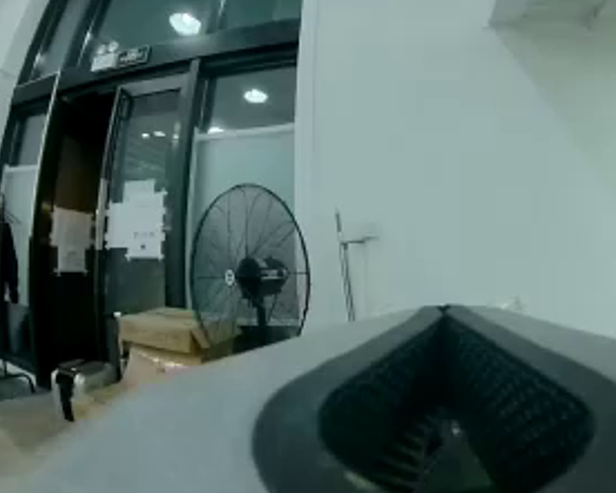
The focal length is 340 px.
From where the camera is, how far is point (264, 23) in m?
2.153

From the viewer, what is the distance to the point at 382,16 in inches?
65.06

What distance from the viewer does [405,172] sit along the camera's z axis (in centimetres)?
160.9

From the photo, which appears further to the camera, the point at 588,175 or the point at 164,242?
the point at 164,242

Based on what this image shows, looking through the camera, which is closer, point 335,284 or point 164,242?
point 335,284

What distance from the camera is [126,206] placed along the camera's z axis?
2.544 m

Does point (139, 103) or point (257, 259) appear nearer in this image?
point (257, 259)

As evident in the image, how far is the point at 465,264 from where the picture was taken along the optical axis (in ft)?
4.989

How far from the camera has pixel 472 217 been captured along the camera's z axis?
150.4 centimetres

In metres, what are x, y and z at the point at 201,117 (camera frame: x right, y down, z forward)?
(-0.812, -0.892, 2.438)

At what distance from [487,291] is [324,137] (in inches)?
45.01

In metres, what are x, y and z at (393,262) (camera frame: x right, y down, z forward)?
(0.404, 0.085, 1.631)

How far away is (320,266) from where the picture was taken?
174.3 cm

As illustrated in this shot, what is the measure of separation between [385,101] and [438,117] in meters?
0.305

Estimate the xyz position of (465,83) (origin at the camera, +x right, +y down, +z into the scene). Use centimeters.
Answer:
(80.1, -85.0, 149.8)

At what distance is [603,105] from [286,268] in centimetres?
189.6

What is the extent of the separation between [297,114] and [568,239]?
5.187 ft

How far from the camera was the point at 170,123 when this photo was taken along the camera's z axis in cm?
246.9

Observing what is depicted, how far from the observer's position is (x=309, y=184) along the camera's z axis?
5.789ft

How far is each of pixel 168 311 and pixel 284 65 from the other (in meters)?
1.771

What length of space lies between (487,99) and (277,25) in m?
1.574
